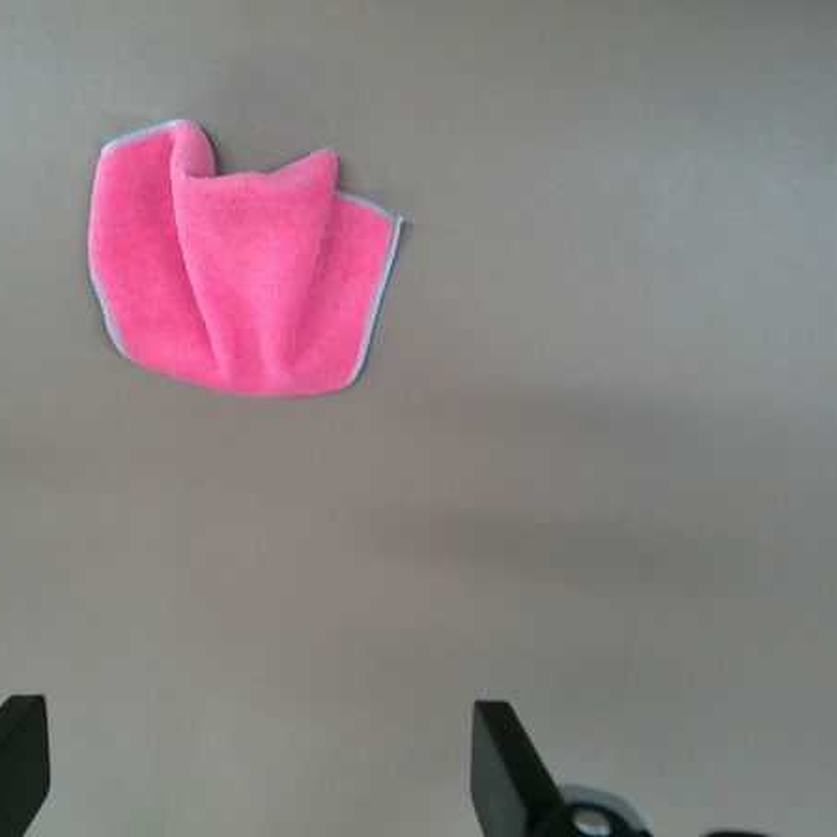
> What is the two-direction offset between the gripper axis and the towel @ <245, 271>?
left by 1.2 inches, up by 5.4 inches
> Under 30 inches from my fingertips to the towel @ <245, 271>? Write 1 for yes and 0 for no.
1
